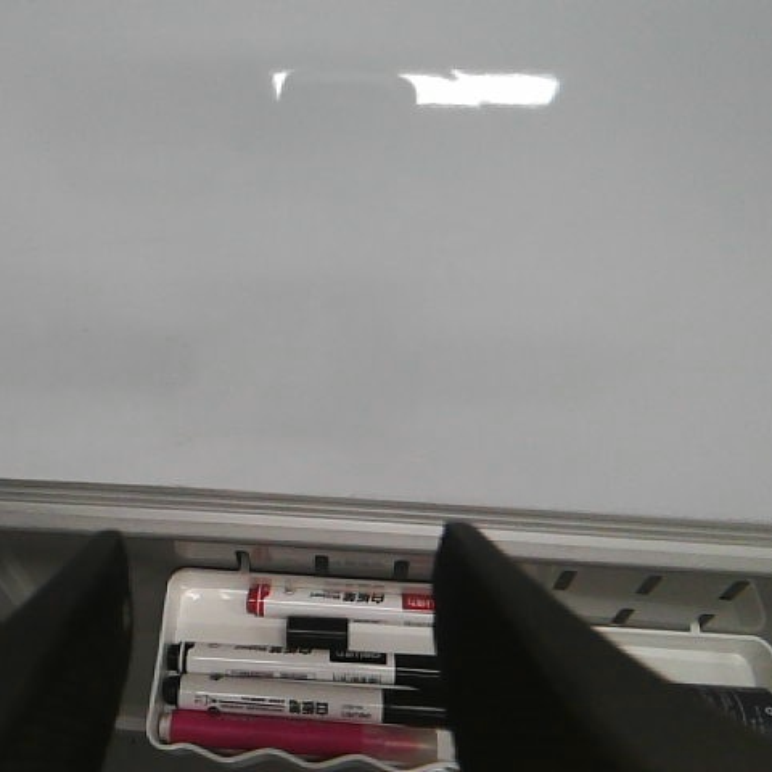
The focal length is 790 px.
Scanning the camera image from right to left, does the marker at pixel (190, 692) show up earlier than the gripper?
no
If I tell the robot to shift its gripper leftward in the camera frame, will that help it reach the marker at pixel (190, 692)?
yes
